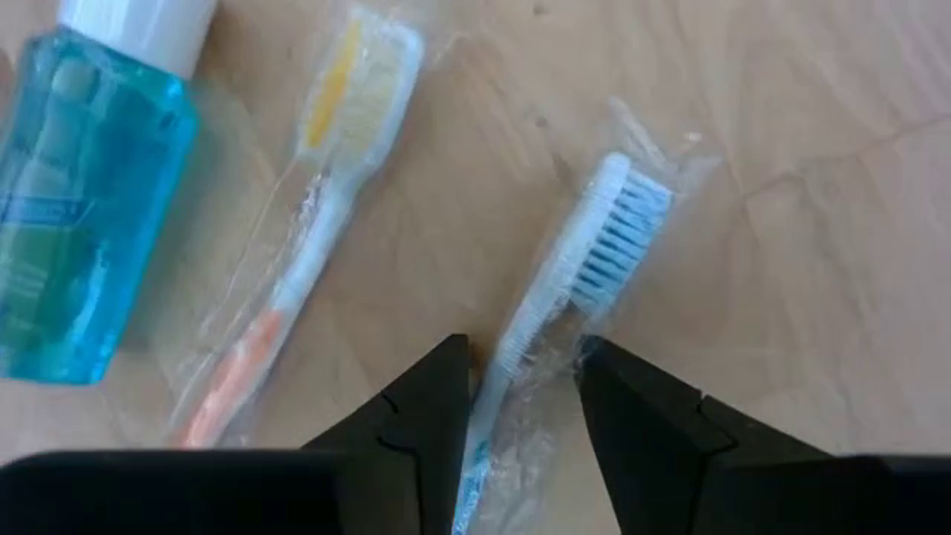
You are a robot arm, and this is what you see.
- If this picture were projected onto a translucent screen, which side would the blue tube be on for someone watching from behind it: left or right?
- right
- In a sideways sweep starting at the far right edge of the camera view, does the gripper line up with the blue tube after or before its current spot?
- after
